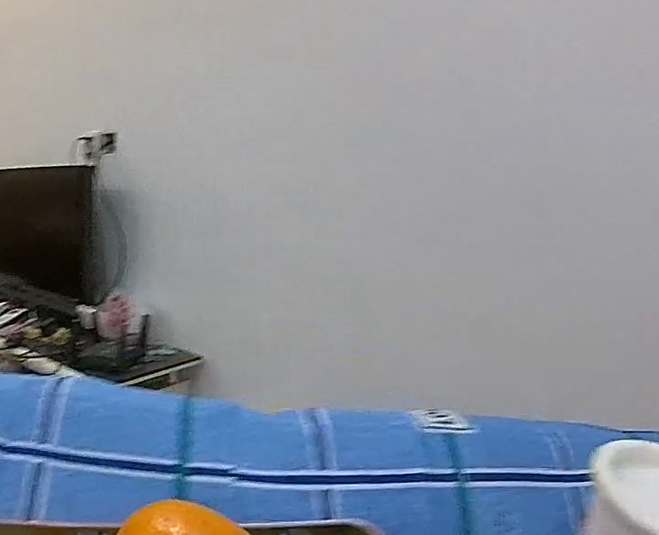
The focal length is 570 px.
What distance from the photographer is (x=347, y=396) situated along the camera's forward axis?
1352 millimetres

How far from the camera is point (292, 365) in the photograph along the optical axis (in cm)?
142.6

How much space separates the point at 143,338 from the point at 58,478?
1.277 meters

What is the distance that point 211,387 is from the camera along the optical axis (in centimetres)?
156.3

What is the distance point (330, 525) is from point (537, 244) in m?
0.991

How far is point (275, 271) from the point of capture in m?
1.437

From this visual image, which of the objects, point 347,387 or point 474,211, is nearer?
point 474,211

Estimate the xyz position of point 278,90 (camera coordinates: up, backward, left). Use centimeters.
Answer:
(45.6, -139.1, 10.9)

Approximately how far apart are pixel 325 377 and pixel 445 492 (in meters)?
1.106

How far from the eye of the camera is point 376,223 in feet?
4.234

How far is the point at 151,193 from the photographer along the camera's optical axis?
64.39 inches

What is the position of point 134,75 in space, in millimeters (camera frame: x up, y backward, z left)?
(633, -1644, 572)

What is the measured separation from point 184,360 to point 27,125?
1.233 meters

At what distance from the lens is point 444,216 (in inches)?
47.64

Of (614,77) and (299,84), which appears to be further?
(299,84)

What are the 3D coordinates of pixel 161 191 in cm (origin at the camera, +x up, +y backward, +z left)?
(23.8, -161.7, 48.4)

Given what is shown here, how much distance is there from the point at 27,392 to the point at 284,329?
1.152m

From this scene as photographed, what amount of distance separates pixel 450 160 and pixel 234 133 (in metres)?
0.590

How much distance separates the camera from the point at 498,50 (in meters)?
1.113

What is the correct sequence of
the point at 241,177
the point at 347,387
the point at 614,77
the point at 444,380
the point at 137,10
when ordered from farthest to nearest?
the point at 137,10 → the point at 241,177 → the point at 347,387 → the point at 444,380 → the point at 614,77

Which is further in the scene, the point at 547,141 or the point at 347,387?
the point at 347,387

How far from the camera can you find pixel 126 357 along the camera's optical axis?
139.6 centimetres

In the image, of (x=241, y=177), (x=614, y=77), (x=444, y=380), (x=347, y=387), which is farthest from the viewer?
(x=241, y=177)
